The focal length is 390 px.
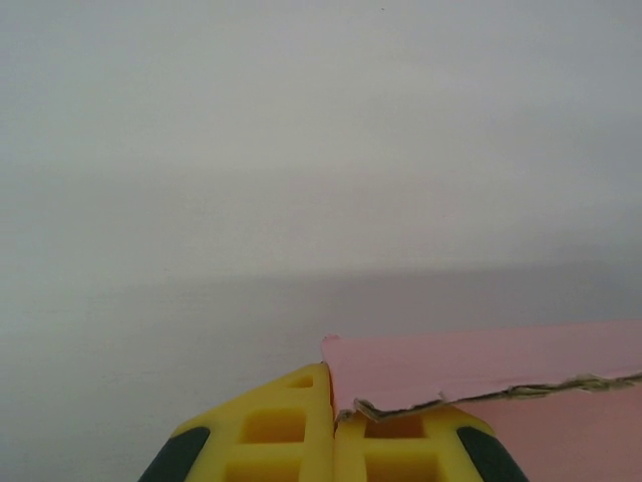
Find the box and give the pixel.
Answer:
(482, 364)

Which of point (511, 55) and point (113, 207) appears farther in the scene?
point (511, 55)

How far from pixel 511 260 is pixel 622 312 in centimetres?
7.2

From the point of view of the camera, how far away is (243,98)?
28.1cm

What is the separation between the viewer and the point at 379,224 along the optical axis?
0.244 m

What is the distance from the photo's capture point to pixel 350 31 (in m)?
0.339

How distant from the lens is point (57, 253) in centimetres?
20.6

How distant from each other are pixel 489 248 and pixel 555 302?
0.160 ft

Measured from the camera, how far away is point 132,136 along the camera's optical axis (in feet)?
0.823

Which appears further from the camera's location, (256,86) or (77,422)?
(256,86)

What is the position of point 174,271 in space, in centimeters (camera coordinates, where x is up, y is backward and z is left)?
(-1.6, -21.0, 7.7)

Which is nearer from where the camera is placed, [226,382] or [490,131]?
[226,382]

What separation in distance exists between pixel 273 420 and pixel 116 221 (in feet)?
0.611

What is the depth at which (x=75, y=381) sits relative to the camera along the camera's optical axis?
0.178 meters

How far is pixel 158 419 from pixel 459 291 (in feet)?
0.559

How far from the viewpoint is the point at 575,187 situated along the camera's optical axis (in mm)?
284

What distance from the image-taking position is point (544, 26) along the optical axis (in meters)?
0.390

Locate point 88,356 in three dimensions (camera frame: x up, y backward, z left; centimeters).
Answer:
(-5.4, -18.4, 10.8)
